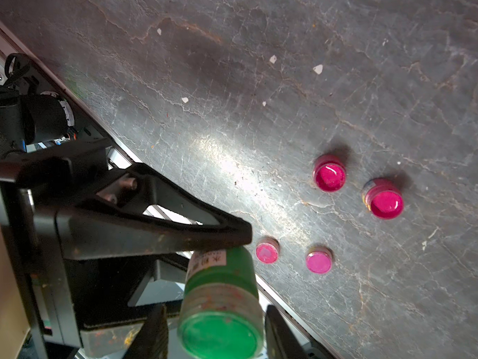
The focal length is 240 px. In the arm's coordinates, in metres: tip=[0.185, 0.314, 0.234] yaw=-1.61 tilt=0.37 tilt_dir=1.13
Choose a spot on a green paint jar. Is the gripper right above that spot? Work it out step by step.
Green paint jar: pixel (220, 327)
Spot straight below the gripper: (218, 321)
Gap right in the picture ≈ 0.003 m
Gap up in the picture ≈ 0.005 m (as if seen from straight overhead; perspective puts the point's pixel below the landing spot)
Picture right, in the arm's axes = (cos(yaw), sin(yaw)) = (cos(-1.61), sin(-1.61)) = (-0.039, -0.999)
Picture up, in the arm's axes = (-sin(yaw), cos(yaw)) = (0.999, -0.039)
Move = gap right × picture right + gap up × picture up = 0.003 × (-0.039, -0.999) + 0.005 × (0.999, -0.039) = (0.005, -0.003) m
Target = tip + move = (0.185, 0.314) + (0.005, -0.003) = (0.190, 0.311) m
Length of the move = √(0.005² + (-0.003)²) = 0.006 m
Lined up (within 0.02 m)? 0.006 < 0.02, so yes
